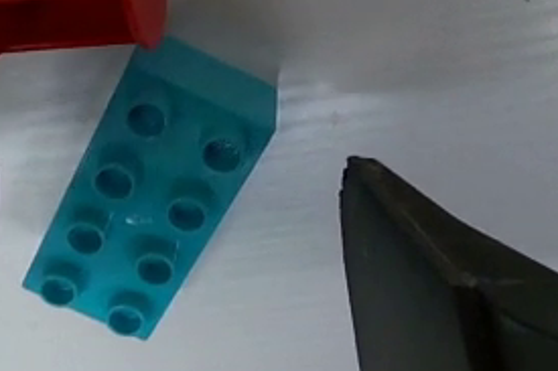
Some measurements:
1. In the robot's view, is the cyan brick near column 153, row 189 wider than 17 millimetres?
Yes
2. For the cyan brick near column 153, row 189 to end up horizontally centred in the image, which way sideways does it need to move?
Right
